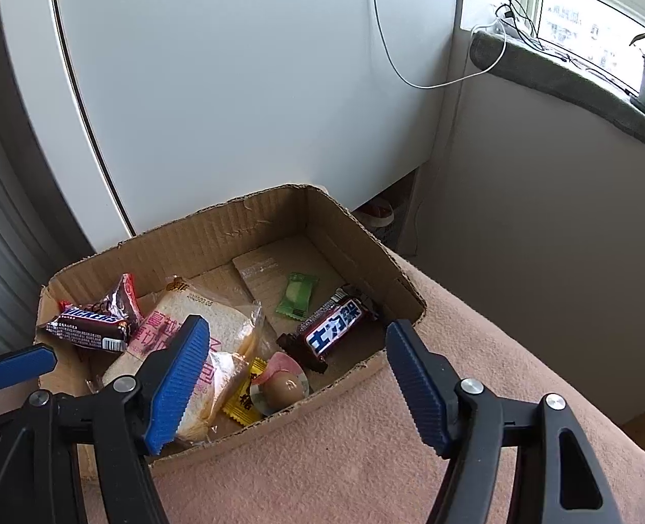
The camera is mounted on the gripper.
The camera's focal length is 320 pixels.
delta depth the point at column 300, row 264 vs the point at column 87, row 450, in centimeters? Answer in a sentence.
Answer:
The camera's distance to the point at column 300, row 264 is greater than its distance to the point at column 87, row 450 by 14.7 centimeters.
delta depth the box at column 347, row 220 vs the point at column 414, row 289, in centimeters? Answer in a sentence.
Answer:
The camera's distance to the box at column 347, row 220 is greater than its distance to the point at column 414, row 289 by 4.6 centimeters.
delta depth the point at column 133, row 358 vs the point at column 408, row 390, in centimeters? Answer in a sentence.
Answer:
The camera's distance to the point at column 133, row 358 is greater than its distance to the point at column 408, row 390 by 9.0 centimeters.
